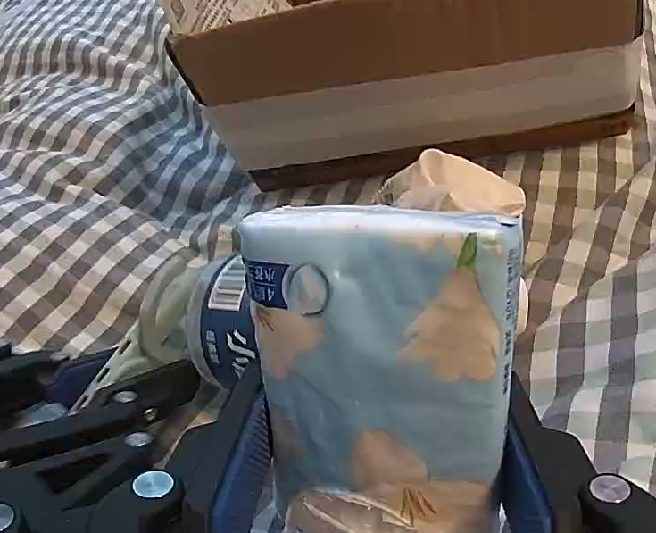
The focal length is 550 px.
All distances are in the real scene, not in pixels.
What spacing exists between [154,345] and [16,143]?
23.5 cm

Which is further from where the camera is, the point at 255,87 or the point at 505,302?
the point at 255,87

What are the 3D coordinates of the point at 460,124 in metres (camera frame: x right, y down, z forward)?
(0.063, -0.068, 0.253)

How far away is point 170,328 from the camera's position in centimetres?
19.7

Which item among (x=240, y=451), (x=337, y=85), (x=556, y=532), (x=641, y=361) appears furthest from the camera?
(x=337, y=85)

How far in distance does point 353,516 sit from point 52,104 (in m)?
0.367

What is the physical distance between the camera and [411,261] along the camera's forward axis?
0.084m

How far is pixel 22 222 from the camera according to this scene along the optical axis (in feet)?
0.902

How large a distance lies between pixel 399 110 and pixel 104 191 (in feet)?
0.619

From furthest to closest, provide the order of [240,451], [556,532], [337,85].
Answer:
[337,85] > [240,451] > [556,532]

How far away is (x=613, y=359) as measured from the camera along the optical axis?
0.159 meters

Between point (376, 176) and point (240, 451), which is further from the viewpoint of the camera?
point (376, 176)

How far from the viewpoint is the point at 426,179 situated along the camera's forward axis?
0.224m

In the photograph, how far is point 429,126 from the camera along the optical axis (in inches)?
10.08

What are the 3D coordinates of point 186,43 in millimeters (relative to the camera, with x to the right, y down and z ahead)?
(-65, -99, 229)

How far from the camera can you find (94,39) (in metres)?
0.415

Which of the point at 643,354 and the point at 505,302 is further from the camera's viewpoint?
the point at 643,354

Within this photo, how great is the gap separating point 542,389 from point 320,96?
160 mm

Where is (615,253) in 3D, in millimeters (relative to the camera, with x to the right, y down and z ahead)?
(118, -5, 205)

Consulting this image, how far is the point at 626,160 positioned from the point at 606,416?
5.99 inches

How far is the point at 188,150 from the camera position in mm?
356

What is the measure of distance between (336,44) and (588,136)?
0.136 m

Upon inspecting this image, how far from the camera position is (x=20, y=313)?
24.5cm
